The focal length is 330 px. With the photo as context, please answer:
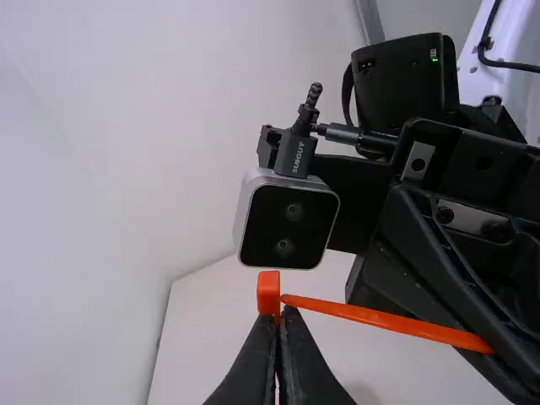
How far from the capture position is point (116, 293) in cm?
74.0

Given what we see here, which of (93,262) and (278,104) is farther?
(278,104)

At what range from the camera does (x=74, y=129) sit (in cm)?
82.0

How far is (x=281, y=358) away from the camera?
77 millimetres

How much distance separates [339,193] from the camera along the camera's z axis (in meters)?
0.156

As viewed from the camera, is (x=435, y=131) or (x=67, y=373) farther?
(x=67, y=373)

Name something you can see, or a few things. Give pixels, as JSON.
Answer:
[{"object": "cable tie", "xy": [380, 319]}]

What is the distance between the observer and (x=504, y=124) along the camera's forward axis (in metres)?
0.239

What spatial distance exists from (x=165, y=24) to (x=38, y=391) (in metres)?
0.759

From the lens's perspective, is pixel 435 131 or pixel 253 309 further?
pixel 253 309

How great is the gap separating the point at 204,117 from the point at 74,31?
341mm

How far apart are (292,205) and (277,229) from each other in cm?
1.3

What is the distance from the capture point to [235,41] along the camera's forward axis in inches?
31.80

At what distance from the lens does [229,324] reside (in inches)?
28.82

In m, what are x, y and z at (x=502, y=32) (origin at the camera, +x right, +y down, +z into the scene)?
(0.187, -0.144, 0.271)

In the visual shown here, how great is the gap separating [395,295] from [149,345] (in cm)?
77.5

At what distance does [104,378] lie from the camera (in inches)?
22.84

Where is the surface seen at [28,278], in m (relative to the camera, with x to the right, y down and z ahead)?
(-0.409, 0.119, 0.536)
